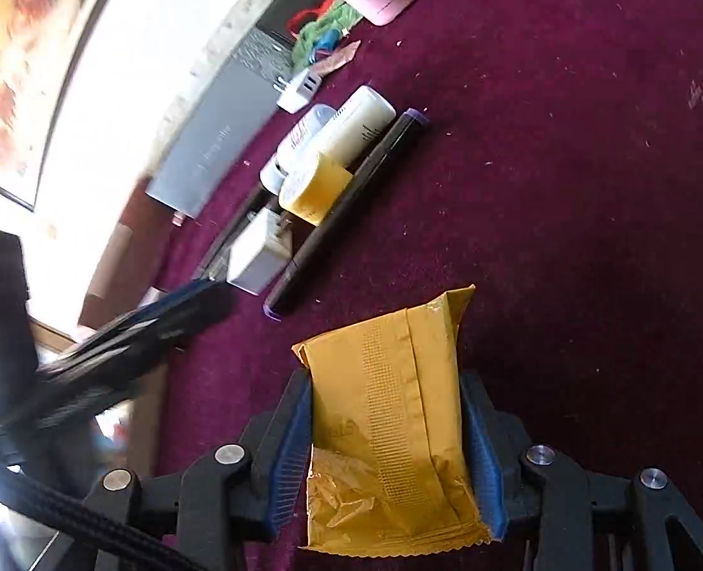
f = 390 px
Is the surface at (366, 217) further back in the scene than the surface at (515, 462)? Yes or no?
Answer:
yes
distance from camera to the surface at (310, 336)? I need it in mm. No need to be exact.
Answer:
203 mm
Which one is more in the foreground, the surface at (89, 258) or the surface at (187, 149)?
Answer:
the surface at (187, 149)
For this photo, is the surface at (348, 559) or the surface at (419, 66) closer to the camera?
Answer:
the surface at (348, 559)
